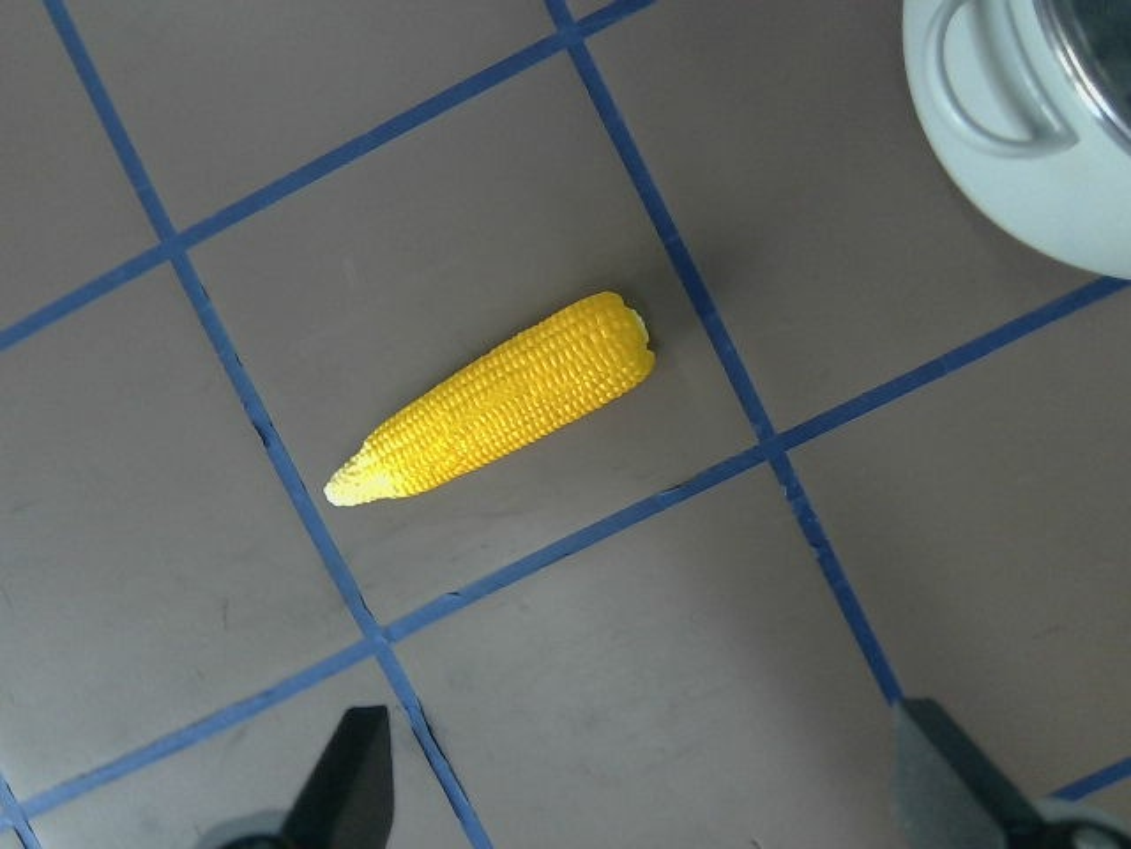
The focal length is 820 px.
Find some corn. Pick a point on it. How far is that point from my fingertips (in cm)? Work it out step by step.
Where the fingertips would meet: pixel (633, 721), depth ≈ 16.0 cm
Corn: pixel (587, 354), depth ≈ 39.3 cm
Forward = object depth − fingertip depth = 39.3 − 16.0 = 23.3 cm
Right of the fingertips ≈ -0.5 cm
Down from the fingertips ≈ -9.1 cm
Total distance = √(forward² + right² + down²) = √(23.3² + (-0.5)² + (-9.1)²) = 25.0 cm
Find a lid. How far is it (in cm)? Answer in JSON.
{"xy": [1085, 61], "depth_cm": 28.1}
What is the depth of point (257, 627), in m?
0.455
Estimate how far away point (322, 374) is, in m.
0.444
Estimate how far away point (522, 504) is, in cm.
44.4
